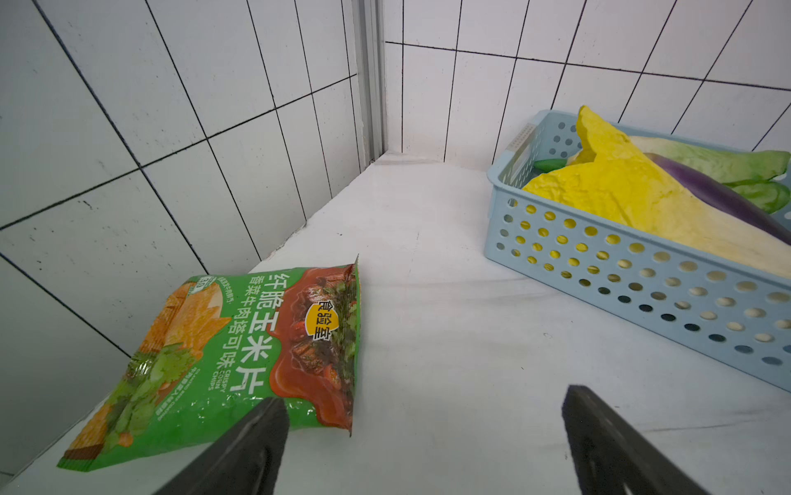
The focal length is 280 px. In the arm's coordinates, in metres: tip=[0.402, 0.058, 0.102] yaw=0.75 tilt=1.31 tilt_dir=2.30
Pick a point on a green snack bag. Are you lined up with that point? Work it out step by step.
Green snack bag: pixel (251, 337)
Where the gripper would land, going straight down: (401, 474)
Gap right in the image ~ -0.095 m
Gap up in the image ~ 0.057 m
Image right, in the arm's axes = (cos(yaw), sin(yaw)) = (cos(0.75), sin(0.75)) = (0.732, 0.682)
Image up, in the arm's axes = (-sin(yaw), cos(yaw)) = (-0.682, 0.732)
Move = gap right * image right + gap up * image up = -0.095 * (0.732, 0.682) + 0.057 * (-0.682, 0.732) = (-0.108, -0.023) m
New position = tip + move = (0.402, 0.058) + (-0.108, -0.023) = (0.294, 0.035) m
Length of the move = sqrt((-0.108)**2 + (-0.023)**2) = 0.110 m
Lined up (within 0.02 m)? 0.110 >= 0.02, so no
